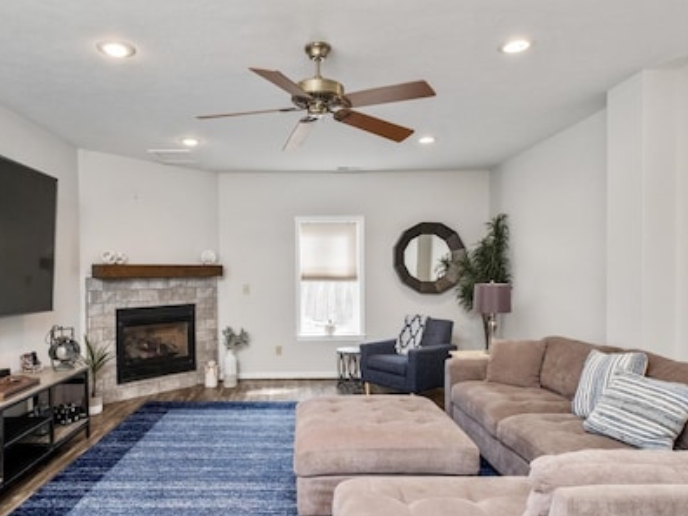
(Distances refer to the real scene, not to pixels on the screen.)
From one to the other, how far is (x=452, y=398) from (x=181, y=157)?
140 inches

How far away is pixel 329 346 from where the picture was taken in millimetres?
5906

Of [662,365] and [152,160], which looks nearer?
[662,365]

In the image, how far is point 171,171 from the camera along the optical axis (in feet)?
17.5

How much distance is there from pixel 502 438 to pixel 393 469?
0.79 m

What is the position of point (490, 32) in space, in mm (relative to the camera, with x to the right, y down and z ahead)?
(738, -1158, 2639)

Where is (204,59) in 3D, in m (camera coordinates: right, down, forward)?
(-0.83, -1.14, 2.77)

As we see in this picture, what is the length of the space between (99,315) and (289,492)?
2.97 m

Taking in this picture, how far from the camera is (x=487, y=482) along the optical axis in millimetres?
2010

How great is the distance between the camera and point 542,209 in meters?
4.93

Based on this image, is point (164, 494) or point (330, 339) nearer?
point (164, 494)

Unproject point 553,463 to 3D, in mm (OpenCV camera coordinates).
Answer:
(530, 530, 1260)

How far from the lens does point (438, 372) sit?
4.75m

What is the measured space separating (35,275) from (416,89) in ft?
9.59

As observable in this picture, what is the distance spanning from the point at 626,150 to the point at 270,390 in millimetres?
3914

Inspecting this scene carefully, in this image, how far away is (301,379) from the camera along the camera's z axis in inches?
228

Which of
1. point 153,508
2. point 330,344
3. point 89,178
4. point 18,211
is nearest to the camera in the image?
point 153,508

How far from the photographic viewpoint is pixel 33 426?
9.40 feet

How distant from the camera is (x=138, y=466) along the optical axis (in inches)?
119

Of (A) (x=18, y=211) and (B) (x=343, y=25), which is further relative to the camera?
(A) (x=18, y=211)

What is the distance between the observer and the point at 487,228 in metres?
6.00

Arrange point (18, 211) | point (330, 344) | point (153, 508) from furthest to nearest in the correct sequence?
1. point (330, 344)
2. point (18, 211)
3. point (153, 508)

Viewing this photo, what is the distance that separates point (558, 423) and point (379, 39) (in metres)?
2.32
